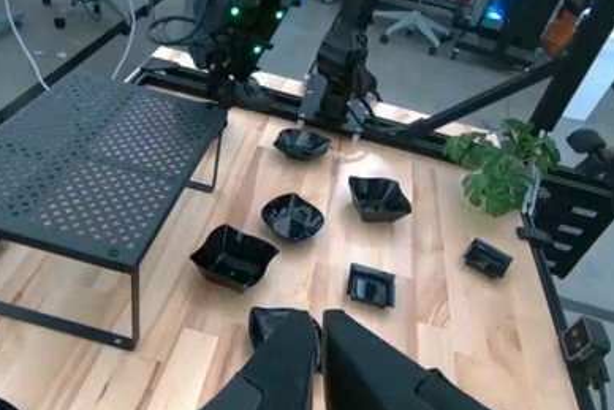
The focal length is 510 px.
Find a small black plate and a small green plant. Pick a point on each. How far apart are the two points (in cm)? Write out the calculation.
Small black plate: pixel (291, 217), depth ≈ 71.0 cm
Small green plant: pixel (499, 181), depth ≈ 79.9 cm
Gap in the image plane ≈ 33.4 cm
Depth gap = 79.9 - 71.0 = 8.9 cm
Distance = √(gap in the image plane² + depth gap²) = √(33.4² + 8.9²) = 34.6 cm
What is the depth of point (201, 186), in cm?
76.8
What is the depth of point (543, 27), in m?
3.622
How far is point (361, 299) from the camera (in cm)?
64.8
